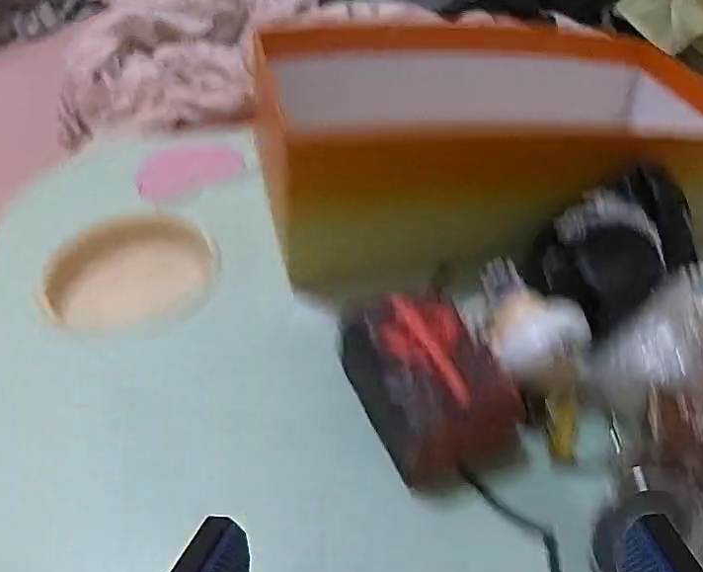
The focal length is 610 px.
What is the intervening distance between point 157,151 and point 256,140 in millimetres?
58

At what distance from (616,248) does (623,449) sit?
7.5 centimetres

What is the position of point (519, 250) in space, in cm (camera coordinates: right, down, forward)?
(7.0, -1.6, 25.0)

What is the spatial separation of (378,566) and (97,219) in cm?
21.2

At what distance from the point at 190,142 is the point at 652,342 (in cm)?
26.6

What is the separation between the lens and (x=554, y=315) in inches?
7.34

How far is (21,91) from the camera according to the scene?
935 millimetres

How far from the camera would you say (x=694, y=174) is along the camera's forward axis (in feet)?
0.790

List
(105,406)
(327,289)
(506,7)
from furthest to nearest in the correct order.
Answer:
(506,7)
(327,289)
(105,406)

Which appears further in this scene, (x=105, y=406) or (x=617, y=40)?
(x=617, y=40)

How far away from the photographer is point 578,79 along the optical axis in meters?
0.339

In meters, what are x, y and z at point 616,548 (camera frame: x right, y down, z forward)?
(0.073, 0.072, 0.146)

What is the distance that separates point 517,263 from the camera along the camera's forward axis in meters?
0.253

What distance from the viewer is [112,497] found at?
0.167 meters

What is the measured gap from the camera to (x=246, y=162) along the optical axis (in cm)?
31.8

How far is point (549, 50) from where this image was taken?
0.323 m

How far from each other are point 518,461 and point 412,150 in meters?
0.112

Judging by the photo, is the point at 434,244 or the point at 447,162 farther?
the point at 434,244

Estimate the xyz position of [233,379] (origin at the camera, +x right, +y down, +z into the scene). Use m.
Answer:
(-0.041, 0.031, 0.204)

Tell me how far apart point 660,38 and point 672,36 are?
0.144ft

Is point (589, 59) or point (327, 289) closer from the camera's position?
point (327, 289)

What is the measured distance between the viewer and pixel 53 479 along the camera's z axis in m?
0.170

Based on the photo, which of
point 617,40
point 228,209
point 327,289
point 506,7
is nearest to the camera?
point 327,289
